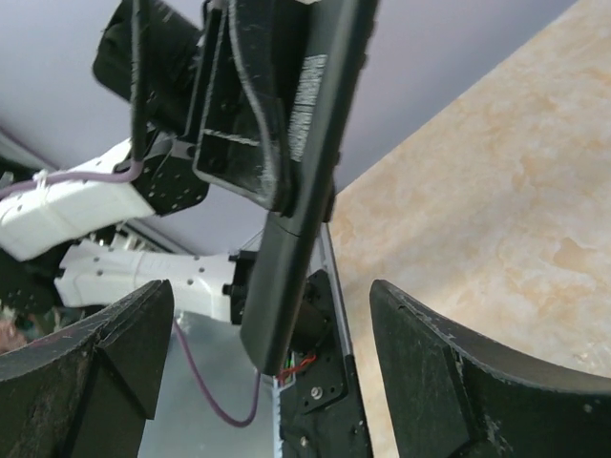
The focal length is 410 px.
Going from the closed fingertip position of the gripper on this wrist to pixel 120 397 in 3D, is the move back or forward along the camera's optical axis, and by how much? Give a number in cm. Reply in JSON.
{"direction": "back", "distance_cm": 5.1}

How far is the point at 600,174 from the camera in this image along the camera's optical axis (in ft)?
1.305

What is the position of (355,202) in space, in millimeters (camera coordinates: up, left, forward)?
(41, -77, 653)

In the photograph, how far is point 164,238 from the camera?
0.769m

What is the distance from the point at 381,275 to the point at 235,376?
0.277m

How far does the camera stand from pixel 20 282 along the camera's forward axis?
412mm

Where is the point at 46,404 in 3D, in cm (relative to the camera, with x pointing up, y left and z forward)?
(-2.9, 4.3, 6.5)

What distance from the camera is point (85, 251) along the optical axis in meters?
0.449

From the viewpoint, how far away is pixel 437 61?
0.644 m

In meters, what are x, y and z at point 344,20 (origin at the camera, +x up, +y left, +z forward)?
(0.071, -0.013, 0.142)

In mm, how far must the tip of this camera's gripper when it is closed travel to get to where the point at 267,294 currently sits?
22

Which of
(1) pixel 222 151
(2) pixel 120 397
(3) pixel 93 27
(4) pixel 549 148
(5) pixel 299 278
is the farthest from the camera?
(3) pixel 93 27

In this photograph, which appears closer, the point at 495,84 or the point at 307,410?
the point at 307,410

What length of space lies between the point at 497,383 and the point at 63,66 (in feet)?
2.331

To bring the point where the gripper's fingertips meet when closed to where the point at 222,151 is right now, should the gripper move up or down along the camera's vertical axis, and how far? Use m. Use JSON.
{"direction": "up", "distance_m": 0.062}

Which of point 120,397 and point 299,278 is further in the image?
point 299,278

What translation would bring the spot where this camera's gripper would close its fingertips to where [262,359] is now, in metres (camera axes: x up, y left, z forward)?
(-0.032, 0.005, 0.020)

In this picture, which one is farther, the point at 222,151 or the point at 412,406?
the point at 222,151

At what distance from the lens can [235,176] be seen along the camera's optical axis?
197mm

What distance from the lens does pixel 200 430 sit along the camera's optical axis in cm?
61.1

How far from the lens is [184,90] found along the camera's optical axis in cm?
28.2

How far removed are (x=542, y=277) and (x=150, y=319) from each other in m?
0.369

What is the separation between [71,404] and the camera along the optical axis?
0.073 m

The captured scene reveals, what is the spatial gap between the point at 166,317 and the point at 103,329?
0.044m

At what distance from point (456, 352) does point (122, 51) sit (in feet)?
0.895

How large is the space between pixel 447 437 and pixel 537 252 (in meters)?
0.368

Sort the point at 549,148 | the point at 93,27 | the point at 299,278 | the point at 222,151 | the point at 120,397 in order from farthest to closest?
the point at 93,27
the point at 549,148
the point at 222,151
the point at 299,278
the point at 120,397
